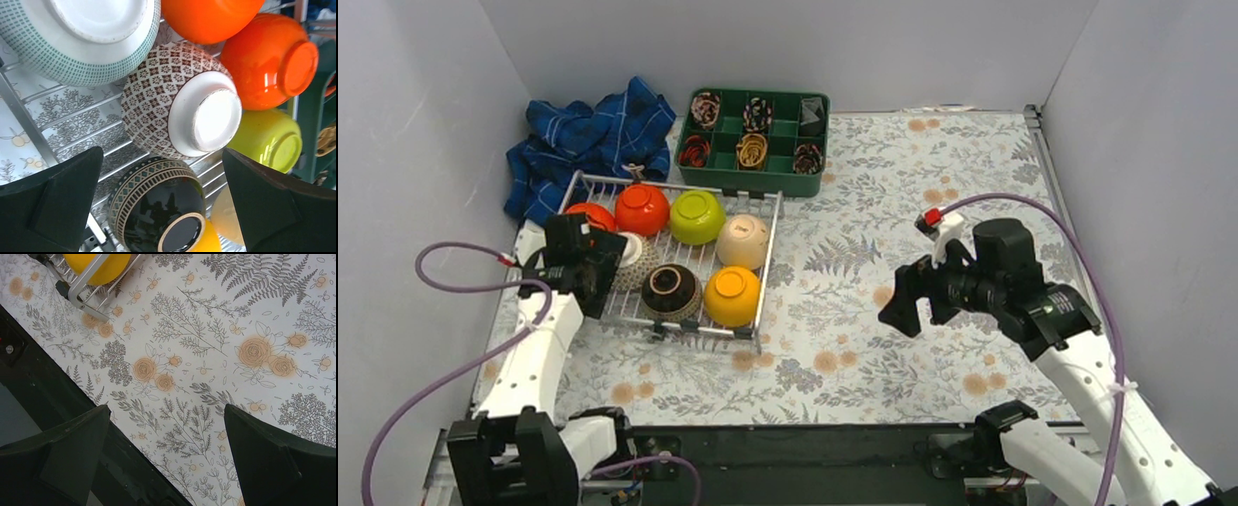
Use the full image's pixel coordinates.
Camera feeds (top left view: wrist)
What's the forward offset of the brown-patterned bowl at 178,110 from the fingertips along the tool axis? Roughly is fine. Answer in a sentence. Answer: The axial distance from the jaws to the brown-patterned bowl at 178,110 is 1 inch.
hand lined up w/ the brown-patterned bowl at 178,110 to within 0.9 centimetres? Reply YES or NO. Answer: NO
